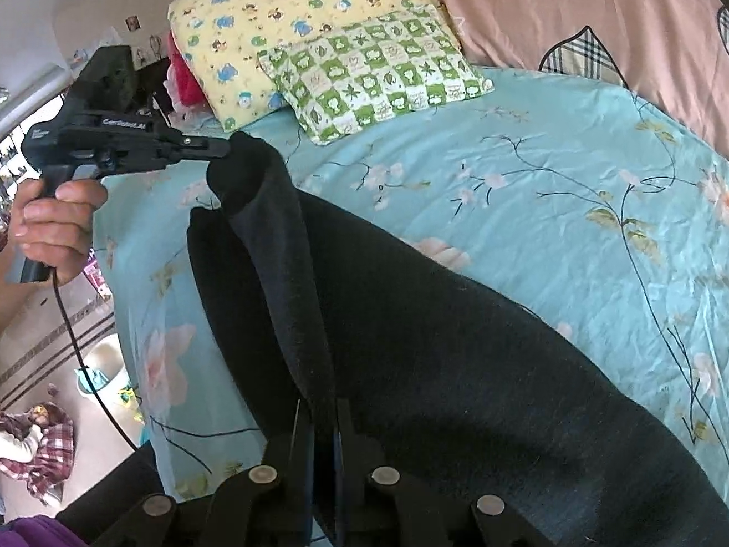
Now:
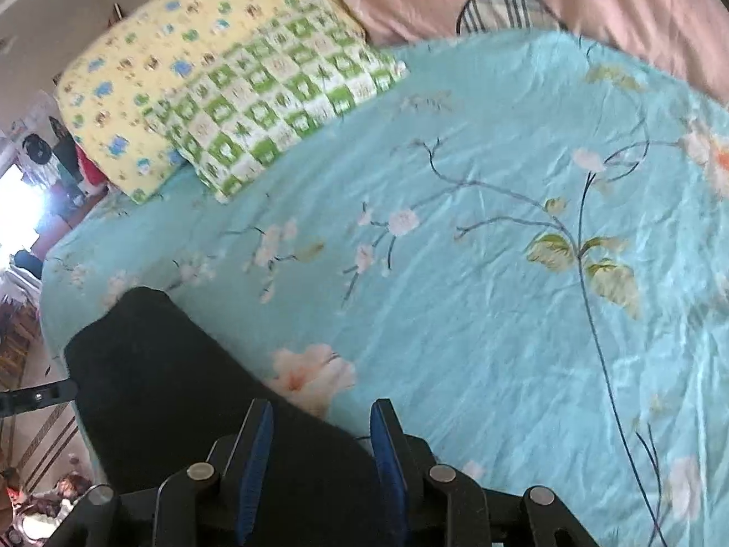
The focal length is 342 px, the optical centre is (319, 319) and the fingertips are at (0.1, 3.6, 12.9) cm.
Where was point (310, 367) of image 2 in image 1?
[428, 251]
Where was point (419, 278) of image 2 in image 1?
[510, 214]
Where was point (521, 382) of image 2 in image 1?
[589, 282]
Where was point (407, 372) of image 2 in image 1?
[508, 264]
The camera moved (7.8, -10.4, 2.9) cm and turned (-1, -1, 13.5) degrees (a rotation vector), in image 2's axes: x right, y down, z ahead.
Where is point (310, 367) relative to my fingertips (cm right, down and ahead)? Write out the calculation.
In image 1: (428, 251)
Lens distortion: small
Corrected for the turn = (428, 251) rotated by (1, 1, -13.5) degrees = (415, 220)
Disparity in y = 220 - 367 = -147 px
Pixels from centre = 220 - 319 = -99 px
Depth = (focal length * move down - pixels from centre * move ahead) / disparity = (342 * (-10.4) - (-99) * 2.9) / (-147) = (-3556.8 - (-287.1)) / (-147) = -3269.7 / (-147) = 22.2 cm
Right of the camera = (x - centre x) * depth / focal length = (310 - 319) * 22.2 / 342 = -0.6 cm
Down from the camera = (y - centre y) * depth / focal length = (367 - 319) * 22.2 / 342 = 3.1 cm
Offset = (right, down, depth) - fingertips = (-0.6, 3.1, 22.2) - (0.1, 3.6, 12.9) = (-0.7, -0.5, 9.3) cm
Between the fingers? no
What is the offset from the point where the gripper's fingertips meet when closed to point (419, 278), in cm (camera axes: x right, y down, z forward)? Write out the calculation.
In image 1: (510, 214)
Lens distortion: too large to triangulate
Depth: about 21.6 cm
Right of the camera: about 6.5 cm
Down from the camera: about -2.7 cm
Offset = (right, down, depth) - fingertips = (6.5, -2.7, 21.6) - (0.1, 3.6, 12.9) = (6.4, -6.3, 8.7) cm
Between the fingers? no
